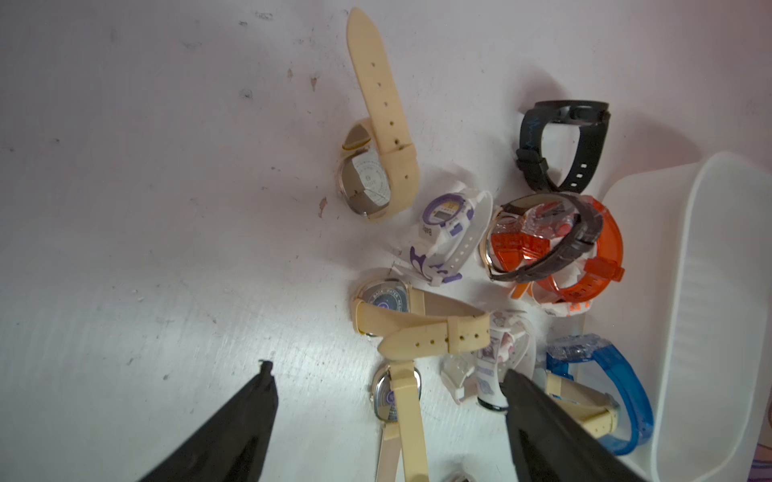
Input: If the black rubber watch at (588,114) were moved farther out on its current side of the gripper, which way would it go in the image, left or right?
A. right B. left
Output: A. right
Input: Should someone who says the black rubber watch appears right of the gripper in the wrist camera view be corrected?
A. yes B. no
Output: B. no
